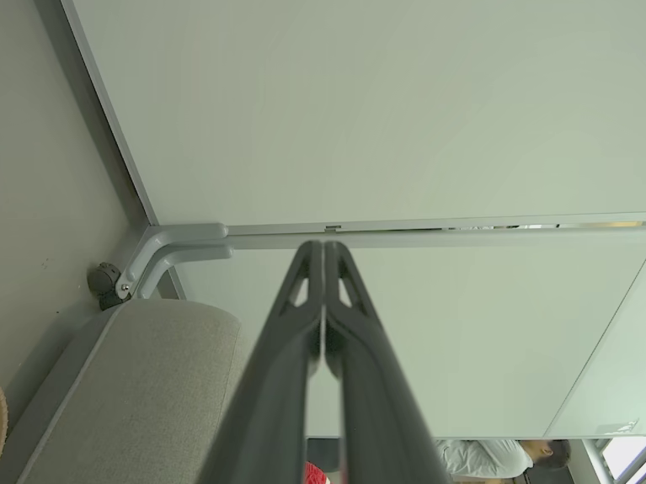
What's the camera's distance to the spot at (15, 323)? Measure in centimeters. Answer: 61.9 centimeters
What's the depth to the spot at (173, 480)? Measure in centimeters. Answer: 49.3 centimeters
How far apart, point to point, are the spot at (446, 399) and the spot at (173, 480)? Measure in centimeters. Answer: 107.9 centimeters
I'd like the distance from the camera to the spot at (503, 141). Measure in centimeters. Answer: 78.5 centimeters
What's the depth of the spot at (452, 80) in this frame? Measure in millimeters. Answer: 710 millimeters
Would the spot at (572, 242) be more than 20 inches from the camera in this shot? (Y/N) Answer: Y
